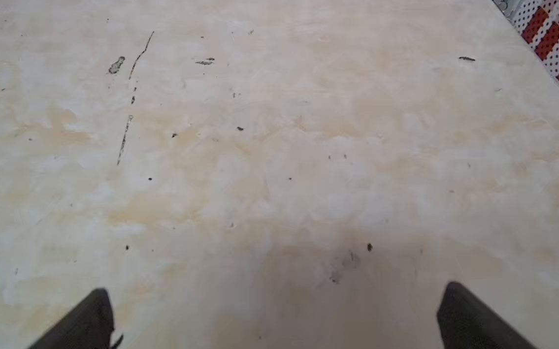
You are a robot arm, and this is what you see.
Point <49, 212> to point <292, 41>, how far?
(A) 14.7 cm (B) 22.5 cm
B

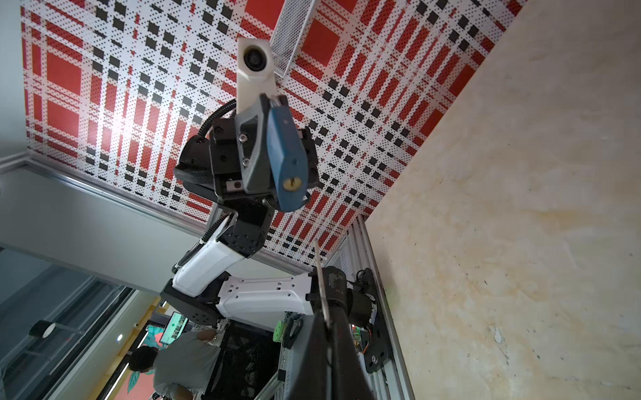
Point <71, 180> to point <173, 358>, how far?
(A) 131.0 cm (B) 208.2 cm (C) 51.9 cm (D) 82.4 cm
B

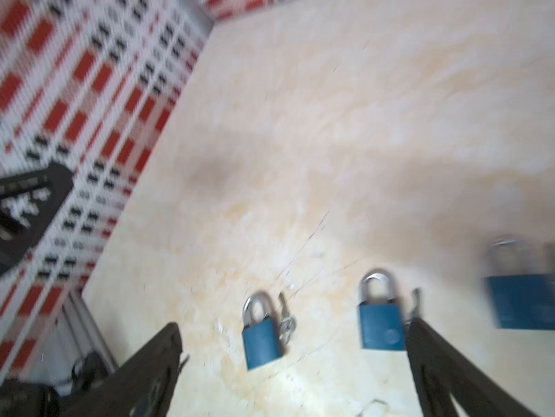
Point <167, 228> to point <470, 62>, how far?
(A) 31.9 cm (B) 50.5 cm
B

